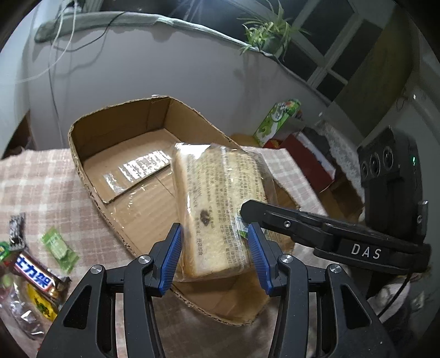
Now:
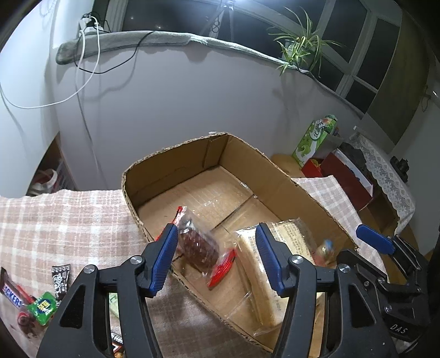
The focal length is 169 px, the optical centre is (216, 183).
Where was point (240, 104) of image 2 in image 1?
[200, 82]
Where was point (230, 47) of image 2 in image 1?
[195, 28]
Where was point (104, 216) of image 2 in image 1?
[57, 169]
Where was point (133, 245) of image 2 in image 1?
[76, 192]
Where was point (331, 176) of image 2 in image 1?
[284, 149]
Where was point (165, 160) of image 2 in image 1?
[109, 116]
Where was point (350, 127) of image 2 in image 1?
[315, 114]
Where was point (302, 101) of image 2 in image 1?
[265, 83]
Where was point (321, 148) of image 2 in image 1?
[282, 130]
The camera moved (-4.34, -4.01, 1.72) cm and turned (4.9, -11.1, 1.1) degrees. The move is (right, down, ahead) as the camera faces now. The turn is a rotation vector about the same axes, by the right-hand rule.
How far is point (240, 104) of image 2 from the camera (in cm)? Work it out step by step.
Match in image 1: (200, 82)
Lens distortion: too large to triangulate
Depth by eye ≈ 56.2 cm
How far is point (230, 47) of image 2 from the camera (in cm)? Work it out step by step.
Match in image 1: (195, 28)
Lens distortion: too large to triangulate
Depth by eye ≈ 38.8 cm
